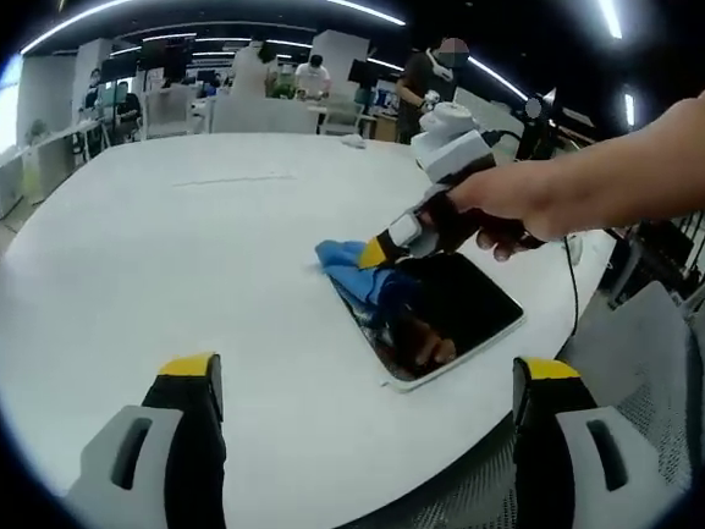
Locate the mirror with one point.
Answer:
[453,314]

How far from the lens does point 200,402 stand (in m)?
0.07

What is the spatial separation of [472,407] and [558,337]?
0.741 ft

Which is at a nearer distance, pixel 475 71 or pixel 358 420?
pixel 358 420

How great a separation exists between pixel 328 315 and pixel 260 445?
158mm

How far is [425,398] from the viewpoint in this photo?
20.8 centimetres

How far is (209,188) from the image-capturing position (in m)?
0.53

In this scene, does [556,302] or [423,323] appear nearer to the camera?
[423,323]

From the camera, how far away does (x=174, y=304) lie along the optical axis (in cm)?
24.0

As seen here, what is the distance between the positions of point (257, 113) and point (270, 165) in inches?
23.97

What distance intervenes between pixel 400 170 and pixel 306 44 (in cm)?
483.7

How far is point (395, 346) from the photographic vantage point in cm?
25.0

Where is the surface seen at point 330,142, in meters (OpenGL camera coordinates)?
(-0.099, 0.521, -1.021)

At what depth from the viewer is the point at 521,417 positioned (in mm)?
70

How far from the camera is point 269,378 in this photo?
0.665ft

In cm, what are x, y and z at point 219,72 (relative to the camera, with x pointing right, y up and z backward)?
(-250.5, 346.2, -329.2)

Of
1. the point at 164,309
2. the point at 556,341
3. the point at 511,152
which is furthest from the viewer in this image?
the point at 511,152

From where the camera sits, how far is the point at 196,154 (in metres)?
0.71
